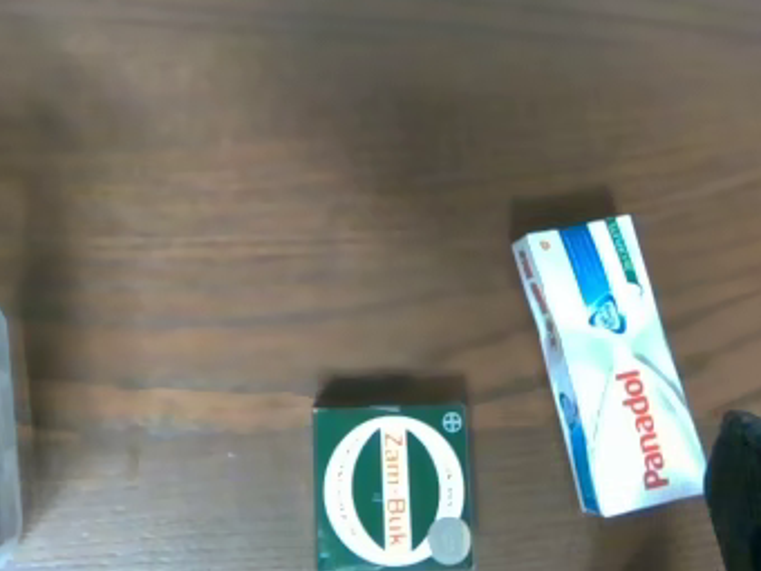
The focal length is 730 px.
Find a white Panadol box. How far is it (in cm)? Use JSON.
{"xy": [605, 363], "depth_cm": 30.3}
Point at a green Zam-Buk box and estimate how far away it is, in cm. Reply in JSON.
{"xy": [397, 489], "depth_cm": 28.6}
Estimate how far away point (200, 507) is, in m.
0.302
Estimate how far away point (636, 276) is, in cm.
31.6
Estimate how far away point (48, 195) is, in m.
0.332
